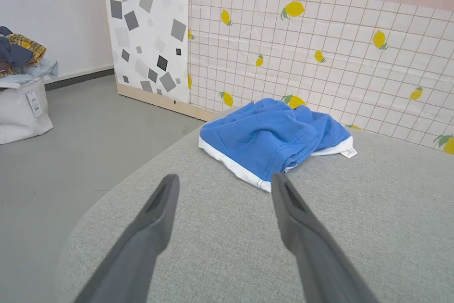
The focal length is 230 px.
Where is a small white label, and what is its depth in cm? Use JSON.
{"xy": [31, 95], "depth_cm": 98.4}
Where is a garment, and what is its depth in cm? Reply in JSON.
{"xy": [266, 137], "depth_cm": 31.2}
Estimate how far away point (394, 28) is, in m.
0.731
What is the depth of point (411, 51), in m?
0.736
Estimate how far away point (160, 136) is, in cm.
114.3
